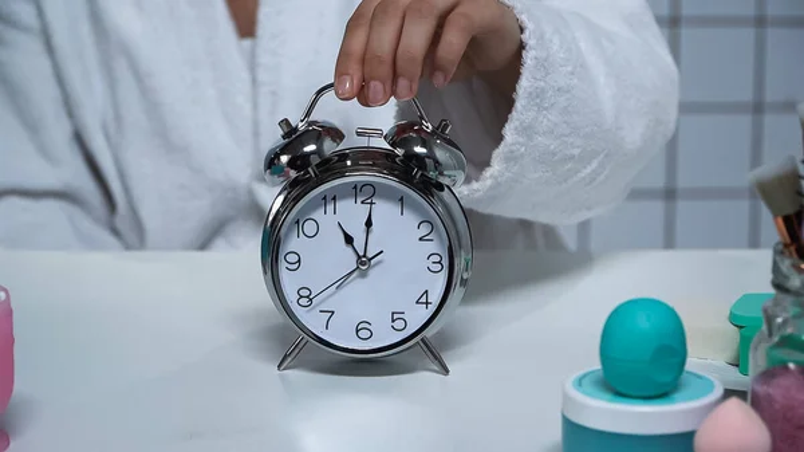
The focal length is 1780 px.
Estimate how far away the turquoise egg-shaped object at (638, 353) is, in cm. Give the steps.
Opposite edges: (643, 297), (643, 398)
Real span ≈ 4.6 cm
Span in pixels = 398 − 297 = 101 px
Depth = focal length × real span ÷ span in pixels = 1780 × 4.6 ÷ 101 = 81.1 cm
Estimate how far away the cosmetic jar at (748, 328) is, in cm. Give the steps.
Opposite edges: (765, 292), (740, 373)
Real span ≈ 4.5 cm
Span in pixels = √((765 − 740)² + (373 − 292)²) = 85 px
Depth = focal length × real span ÷ span in pixels = 1780 × 4.5 ÷ 85 = 94.2 cm
